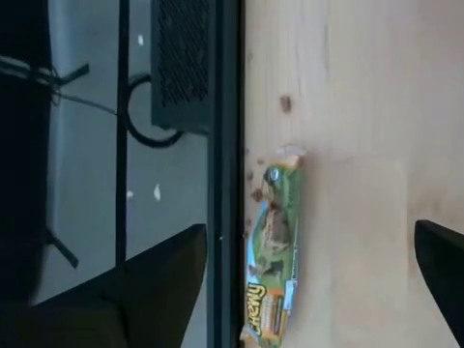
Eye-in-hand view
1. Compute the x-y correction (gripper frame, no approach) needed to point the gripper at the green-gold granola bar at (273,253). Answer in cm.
The alignment correction needed for the green-gold granola bar at (273,253) in the gripper's own frame is 1.5 centimetres left and 5.4 centimetres down.
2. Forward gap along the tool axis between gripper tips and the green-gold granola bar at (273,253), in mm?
Still 68 millimetres.
